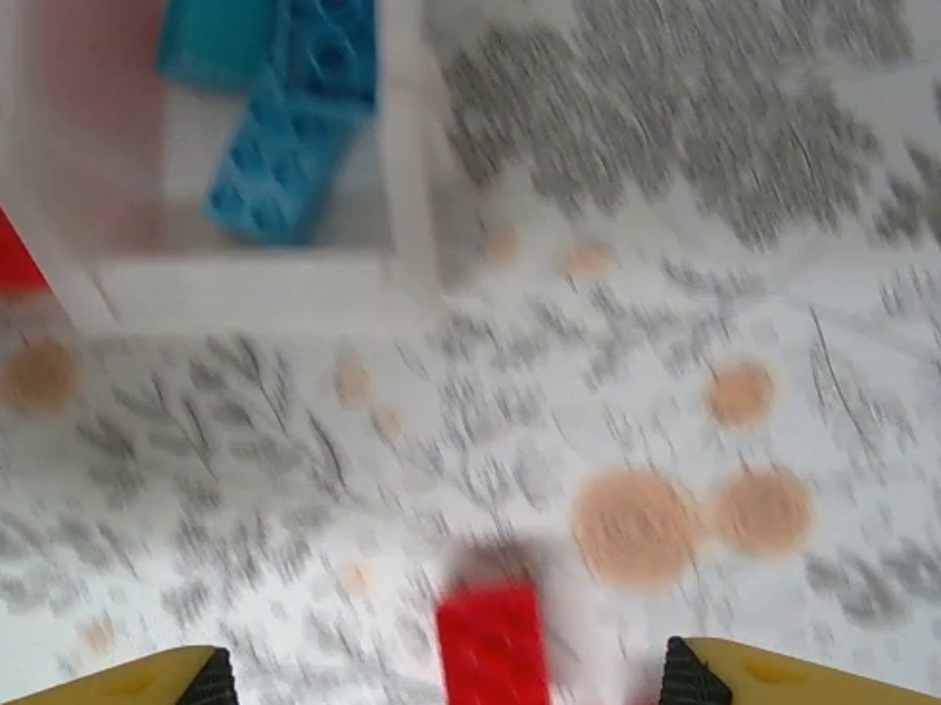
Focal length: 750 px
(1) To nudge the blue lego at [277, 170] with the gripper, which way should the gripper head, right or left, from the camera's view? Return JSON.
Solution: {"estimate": "left"}
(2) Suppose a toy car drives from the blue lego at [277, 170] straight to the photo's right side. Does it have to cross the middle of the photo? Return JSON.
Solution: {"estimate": "yes"}
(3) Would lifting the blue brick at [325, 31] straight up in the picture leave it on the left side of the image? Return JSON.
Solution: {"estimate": "yes"}
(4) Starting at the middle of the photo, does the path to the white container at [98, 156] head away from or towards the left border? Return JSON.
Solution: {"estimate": "towards"}
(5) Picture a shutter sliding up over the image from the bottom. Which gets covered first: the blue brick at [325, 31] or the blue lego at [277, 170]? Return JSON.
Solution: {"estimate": "the blue lego"}
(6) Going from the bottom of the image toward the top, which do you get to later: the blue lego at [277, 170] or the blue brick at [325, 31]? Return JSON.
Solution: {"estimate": "the blue brick"}
